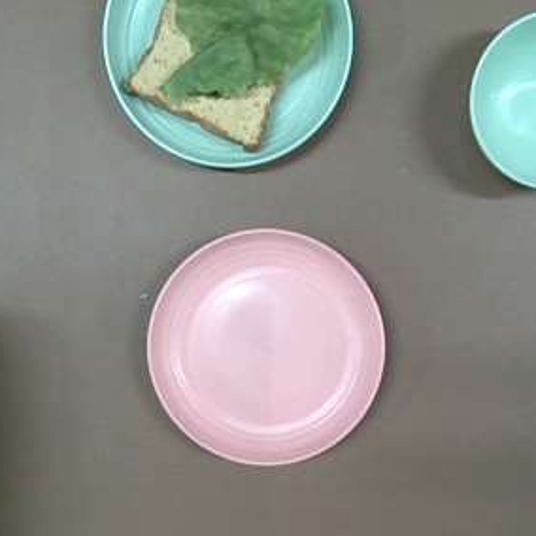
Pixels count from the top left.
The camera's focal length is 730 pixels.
Is the pink plate at (267,346)'s width under 0.12 m? No
